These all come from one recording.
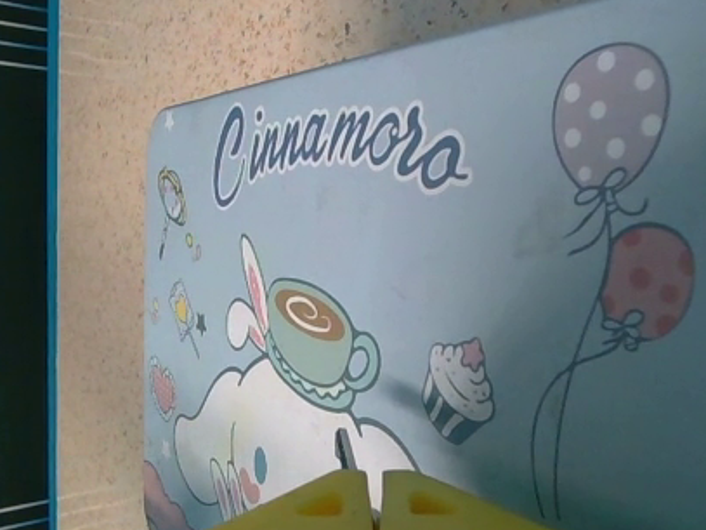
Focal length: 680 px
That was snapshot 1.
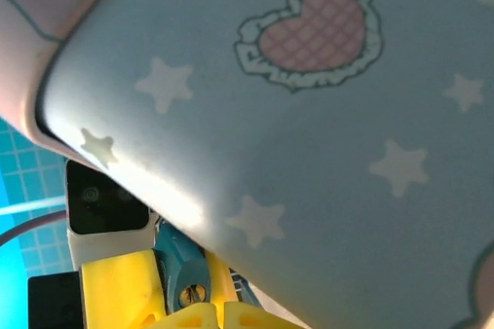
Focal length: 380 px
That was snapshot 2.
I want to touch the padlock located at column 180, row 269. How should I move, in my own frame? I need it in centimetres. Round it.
left 1 / up 0 / forward 2
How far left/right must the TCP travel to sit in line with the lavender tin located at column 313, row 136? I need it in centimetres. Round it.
right 1
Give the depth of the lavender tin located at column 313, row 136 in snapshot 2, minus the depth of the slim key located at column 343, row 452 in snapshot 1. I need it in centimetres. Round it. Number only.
-7
